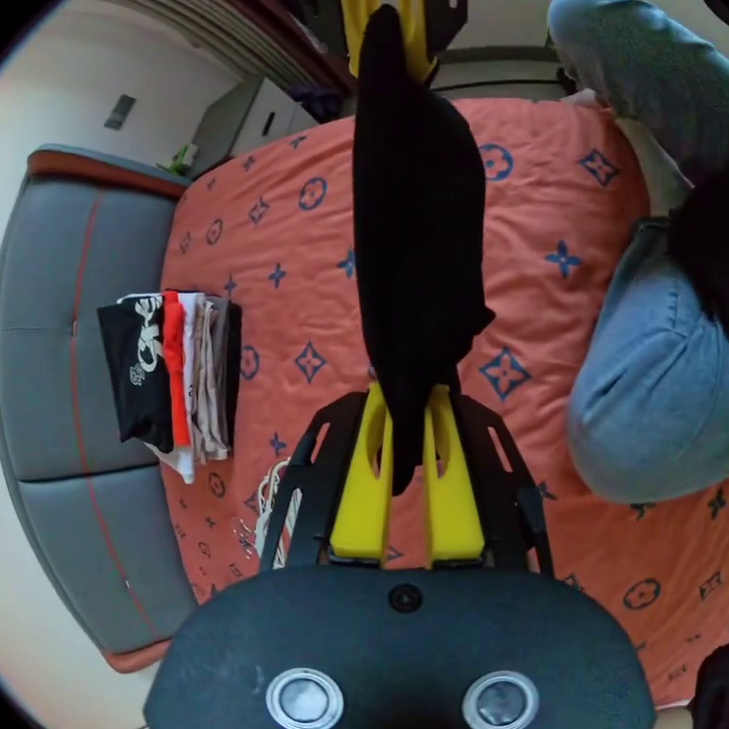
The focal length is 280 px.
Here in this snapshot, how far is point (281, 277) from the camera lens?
55.7 centimetres

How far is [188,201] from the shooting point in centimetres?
77.9

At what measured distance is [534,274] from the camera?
33.0cm

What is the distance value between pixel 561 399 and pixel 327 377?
0.38m

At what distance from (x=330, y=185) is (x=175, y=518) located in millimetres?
1290

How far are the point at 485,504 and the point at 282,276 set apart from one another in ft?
1.89

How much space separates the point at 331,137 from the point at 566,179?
0.47 metres

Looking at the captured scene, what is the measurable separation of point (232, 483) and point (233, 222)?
2.232 feet

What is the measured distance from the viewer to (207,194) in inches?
28.34

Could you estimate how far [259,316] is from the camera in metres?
0.59

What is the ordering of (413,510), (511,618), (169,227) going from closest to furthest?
1. (511,618)
2. (413,510)
3. (169,227)

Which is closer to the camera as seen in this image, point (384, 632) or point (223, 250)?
point (384, 632)

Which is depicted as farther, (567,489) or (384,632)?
(567,489)

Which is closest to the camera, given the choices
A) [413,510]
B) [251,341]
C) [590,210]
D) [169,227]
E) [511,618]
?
[511,618]

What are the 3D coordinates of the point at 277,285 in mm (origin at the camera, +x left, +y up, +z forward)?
(184, 166, 562)

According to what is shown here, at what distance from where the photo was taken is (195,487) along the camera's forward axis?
765 millimetres

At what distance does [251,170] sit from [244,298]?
1.193 ft

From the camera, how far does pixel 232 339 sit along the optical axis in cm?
62.1

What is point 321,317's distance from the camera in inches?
20.01

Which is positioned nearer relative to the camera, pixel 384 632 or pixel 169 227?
pixel 384 632

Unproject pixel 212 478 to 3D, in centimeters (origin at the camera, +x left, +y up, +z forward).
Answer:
(45.4, -32.1, 71.0)

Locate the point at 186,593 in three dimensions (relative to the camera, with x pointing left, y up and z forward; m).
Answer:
(0.951, -1.127, 0.945)

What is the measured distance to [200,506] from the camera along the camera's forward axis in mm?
774
